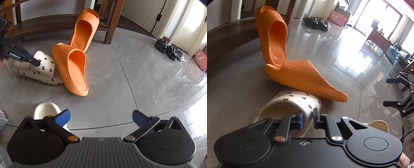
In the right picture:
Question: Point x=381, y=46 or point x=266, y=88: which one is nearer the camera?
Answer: point x=266, y=88

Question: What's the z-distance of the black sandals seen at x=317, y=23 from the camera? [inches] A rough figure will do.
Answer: 30 inches

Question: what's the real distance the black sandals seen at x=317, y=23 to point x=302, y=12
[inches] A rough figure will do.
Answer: 13 inches

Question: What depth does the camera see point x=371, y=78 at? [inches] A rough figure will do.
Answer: 23 inches

